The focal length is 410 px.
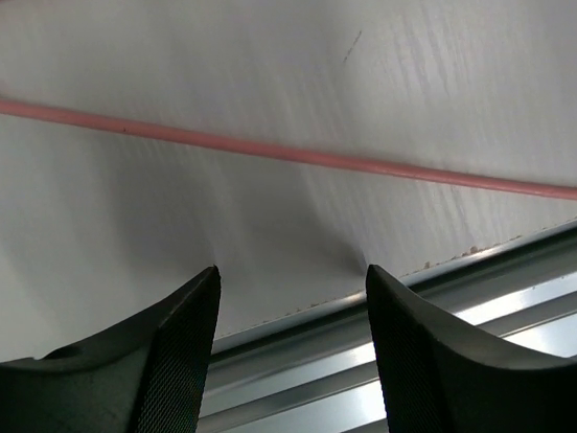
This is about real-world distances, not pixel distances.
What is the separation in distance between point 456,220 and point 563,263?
1.94 inches

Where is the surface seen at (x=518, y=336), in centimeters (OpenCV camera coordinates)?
(9.3, 4.8, 16.1)

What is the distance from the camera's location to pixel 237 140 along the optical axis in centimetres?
14.2

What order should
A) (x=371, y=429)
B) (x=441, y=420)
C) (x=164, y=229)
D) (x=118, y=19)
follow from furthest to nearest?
(x=371, y=429)
(x=164, y=229)
(x=118, y=19)
(x=441, y=420)

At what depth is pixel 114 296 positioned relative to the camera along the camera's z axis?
15.6 centimetres

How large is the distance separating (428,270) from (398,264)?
0.042ft

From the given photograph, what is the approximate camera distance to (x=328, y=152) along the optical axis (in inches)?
5.67

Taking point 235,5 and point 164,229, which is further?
point 164,229

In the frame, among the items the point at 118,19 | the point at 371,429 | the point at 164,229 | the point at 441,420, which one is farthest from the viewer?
the point at 371,429

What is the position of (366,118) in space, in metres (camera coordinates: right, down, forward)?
(0.027, -0.034, 0.141)

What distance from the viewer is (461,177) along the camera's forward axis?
148mm

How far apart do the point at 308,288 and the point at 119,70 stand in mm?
101

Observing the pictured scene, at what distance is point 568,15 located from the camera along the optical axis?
13.4cm

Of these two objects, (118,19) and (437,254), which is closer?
(118,19)

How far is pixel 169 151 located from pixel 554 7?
0.448ft

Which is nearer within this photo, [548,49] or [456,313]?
[548,49]

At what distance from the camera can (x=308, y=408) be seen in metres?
0.169

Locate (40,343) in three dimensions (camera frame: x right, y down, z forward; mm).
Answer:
(-98, 50, 159)

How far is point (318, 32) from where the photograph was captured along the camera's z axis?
0.133m

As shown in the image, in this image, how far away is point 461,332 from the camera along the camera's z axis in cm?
8.6

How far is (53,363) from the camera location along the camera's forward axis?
63 millimetres

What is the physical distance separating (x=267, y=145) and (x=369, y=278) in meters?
0.061

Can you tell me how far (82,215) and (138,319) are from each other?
6.9 centimetres
